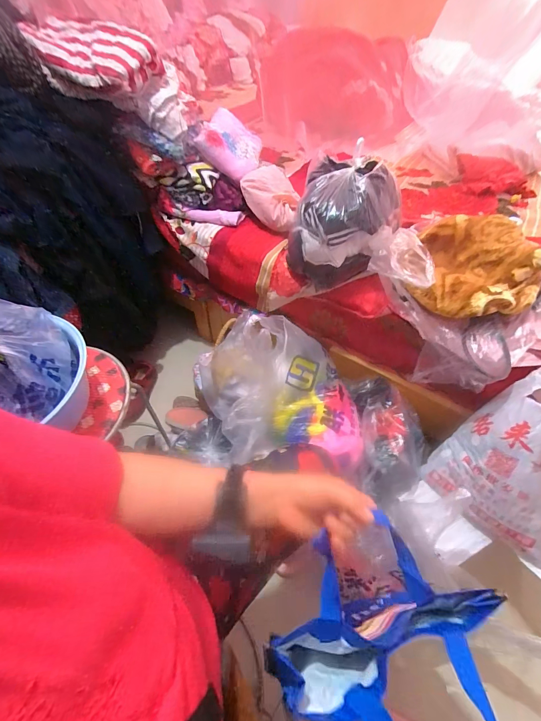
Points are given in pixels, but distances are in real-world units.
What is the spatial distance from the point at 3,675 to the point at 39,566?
5.4 centimetres

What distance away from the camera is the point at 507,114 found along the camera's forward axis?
1027 millimetres

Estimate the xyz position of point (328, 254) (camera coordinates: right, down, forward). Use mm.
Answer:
(122, -224, 670)

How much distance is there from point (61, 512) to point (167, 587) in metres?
0.154

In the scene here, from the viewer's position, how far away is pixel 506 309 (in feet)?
1.960

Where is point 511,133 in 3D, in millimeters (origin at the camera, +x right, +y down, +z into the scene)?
(754, -711, 993)

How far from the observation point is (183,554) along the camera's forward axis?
38.7 cm

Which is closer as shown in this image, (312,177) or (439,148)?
(312,177)

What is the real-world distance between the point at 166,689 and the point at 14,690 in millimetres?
147

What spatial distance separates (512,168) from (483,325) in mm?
784

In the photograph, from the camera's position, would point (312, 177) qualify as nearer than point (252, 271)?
Yes

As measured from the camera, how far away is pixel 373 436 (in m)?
0.717

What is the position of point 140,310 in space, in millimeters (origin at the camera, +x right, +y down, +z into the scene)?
(-457, -176, 1120)

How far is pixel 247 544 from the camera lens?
35.3cm

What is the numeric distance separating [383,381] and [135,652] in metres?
0.672

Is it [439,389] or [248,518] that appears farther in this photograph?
[439,389]

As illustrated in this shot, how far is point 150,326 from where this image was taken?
115.2 cm

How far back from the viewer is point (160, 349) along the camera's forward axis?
1.163 m

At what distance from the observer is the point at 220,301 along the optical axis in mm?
1028

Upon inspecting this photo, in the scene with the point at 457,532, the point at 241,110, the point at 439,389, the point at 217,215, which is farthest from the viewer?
the point at 241,110

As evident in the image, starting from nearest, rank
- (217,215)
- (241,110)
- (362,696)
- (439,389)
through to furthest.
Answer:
1. (362,696)
2. (439,389)
3. (217,215)
4. (241,110)

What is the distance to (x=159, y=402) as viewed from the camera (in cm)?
108.4

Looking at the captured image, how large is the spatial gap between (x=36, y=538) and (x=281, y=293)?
703 millimetres
